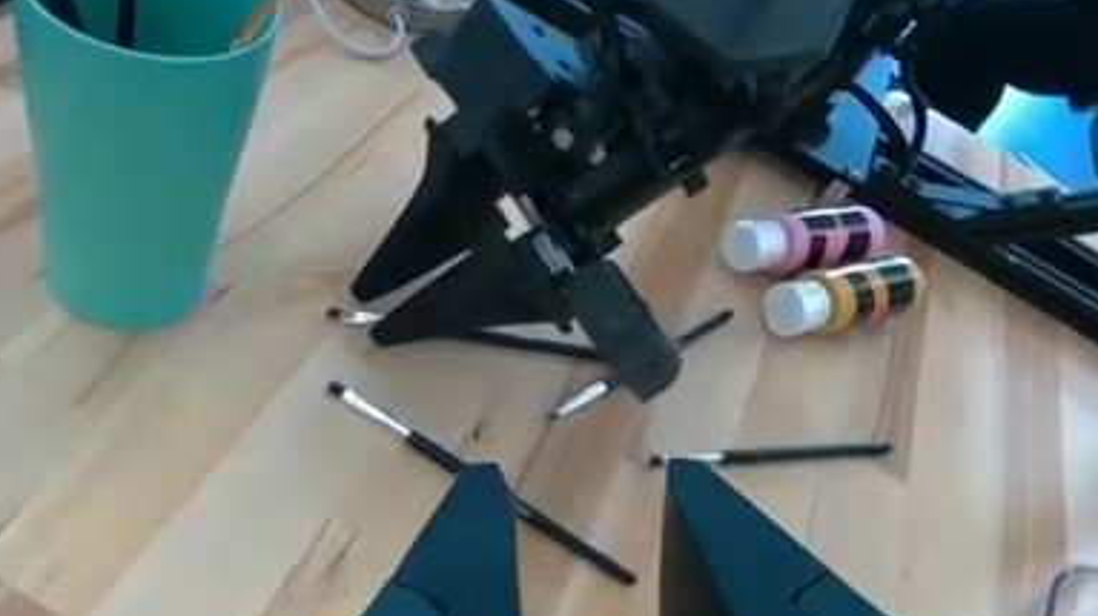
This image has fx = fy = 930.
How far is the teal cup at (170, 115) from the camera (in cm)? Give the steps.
Physical size ≈ 6.8 cm
Edge pixels: (30, 125), (253, 110)
Apparent size = √((253 - 30)² + (125 - 110)²) = 224 px
Distance from the camera = focal length · physical size / apparent size = 930 · 6.8 / 224 = 28.2 cm
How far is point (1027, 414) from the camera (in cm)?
51.8
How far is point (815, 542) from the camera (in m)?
0.40
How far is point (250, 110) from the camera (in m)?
0.29
